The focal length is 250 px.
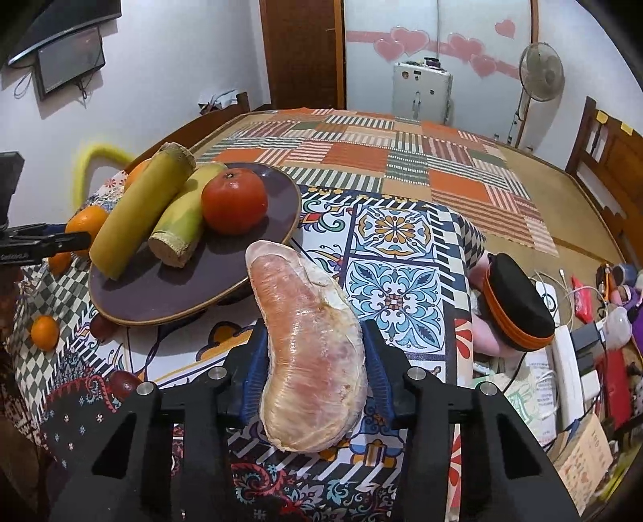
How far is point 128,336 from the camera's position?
0.134 meters

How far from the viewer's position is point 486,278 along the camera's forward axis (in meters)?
0.298

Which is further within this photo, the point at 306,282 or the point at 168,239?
the point at 168,239

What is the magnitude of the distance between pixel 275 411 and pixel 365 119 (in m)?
1.133

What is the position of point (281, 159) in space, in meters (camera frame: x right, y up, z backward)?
(-0.096, 0.321, -0.691)

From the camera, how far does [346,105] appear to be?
168.7 cm

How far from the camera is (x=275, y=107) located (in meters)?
2.379

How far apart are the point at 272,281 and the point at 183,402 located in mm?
68

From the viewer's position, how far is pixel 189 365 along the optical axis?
0.123 metres

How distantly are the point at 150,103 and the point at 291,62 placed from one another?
1.592 m

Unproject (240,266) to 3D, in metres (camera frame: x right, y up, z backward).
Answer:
(-0.045, 0.000, -0.146)

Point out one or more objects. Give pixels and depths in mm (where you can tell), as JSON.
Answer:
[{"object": "white appliance", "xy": [422, 90], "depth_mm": 1128}, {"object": "black case", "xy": [519, 299], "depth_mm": 220}, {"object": "standing fan", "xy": [541, 76]}, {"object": "pink wrapped pomelo segment", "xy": [310, 353], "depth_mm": 99}, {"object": "brown round plate", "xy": [161, 297], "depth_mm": 140}]

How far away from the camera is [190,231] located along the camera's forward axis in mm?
151

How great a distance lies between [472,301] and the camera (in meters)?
0.328

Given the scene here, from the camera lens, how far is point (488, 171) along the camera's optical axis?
2.083ft

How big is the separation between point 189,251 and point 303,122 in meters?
0.980

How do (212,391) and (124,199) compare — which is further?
(124,199)
